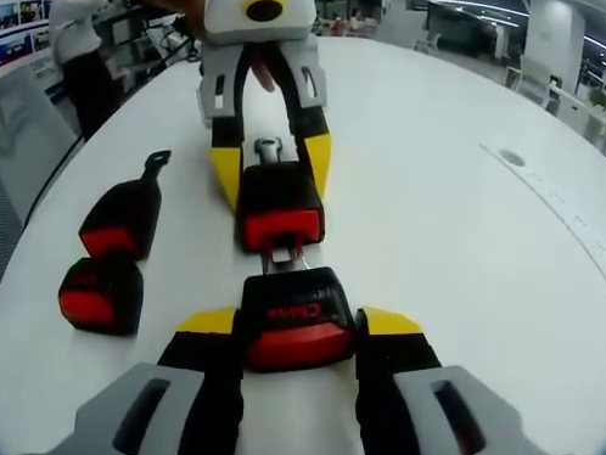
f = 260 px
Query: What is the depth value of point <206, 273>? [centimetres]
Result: 15.1
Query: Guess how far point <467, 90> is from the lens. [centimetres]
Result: 48.2
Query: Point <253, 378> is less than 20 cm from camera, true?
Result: Yes.
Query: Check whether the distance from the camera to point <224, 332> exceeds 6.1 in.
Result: No.
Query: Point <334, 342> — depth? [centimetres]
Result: 10.1
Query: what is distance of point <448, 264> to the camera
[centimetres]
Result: 15.3
